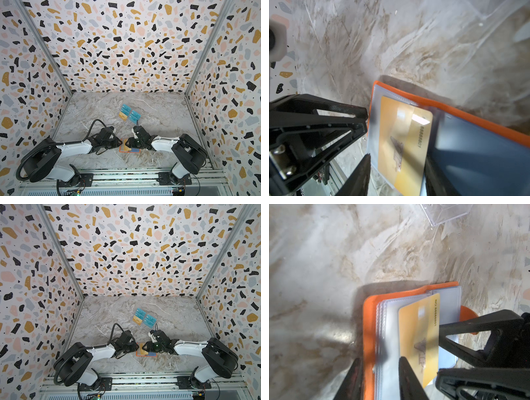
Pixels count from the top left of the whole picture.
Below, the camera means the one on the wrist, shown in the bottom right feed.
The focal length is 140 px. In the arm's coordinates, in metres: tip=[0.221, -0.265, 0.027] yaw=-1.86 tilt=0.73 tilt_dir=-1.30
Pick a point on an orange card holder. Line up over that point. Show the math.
Orange card holder: at (369, 328)
Where the gripper would land: (372, 362)
Gap right in the picture ≈ -0.002 m
Gap up in the picture ≈ 0.023 m
Picture right, in the arm's axes = (cos(yaw), sin(yaw)) = (cos(-1.86), sin(-1.86)) = (-0.285, -0.958)
Picture up, in the arm's axes = (-sin(yaw), cos(yaw)) = (0.958, -0.285)
Move = gap right × picture right + gap up × picture up = -0.002 × (-0.285, -0.958) + 0.023 × (0.958, -0.285) = (0.023, -0.005) m
New position = tip + move = (0.221, -0.265) + (0.023, -0.005) = (0.244, -0.270) m
Length of the move = √(0.023² + (-0.005)²) = 0.024 m
Lined up before moving (within 0.02 m)? 0.024 ≥ 0.02, so no
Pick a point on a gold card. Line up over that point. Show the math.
Gold card: at (419, 328)
Where the gripper would land: (372, 362)
Gap right in the picture ≈ 0.045 m
Gap up in the picture ≈ 0.014 m
Picture right, in the arm's axes = (cos(yaw), sin(yaw)) = (cos(-1.86), sin(-1.86)) = (-0.285, -0.958)
Picture up, in the arm's axes = (-sin(yaw), cos(yaw)) = (0.958, -0.285)
Move = gap right × picture right + gap up × picture up = 0.045 × (-0.285, -0.958) + 0.014 × (0.958, -0.285) = (0.001, -0.047) m
New position = tip + move = (0.221, -0.265) + (0.001, -0.047) = (0.222, -0.312) m
Length of the move = √(0.001² + (-0.047)²) = 0.047 m
Lined up before moving (within 0.02 m)? 0.047 ≥ 0.02, so no
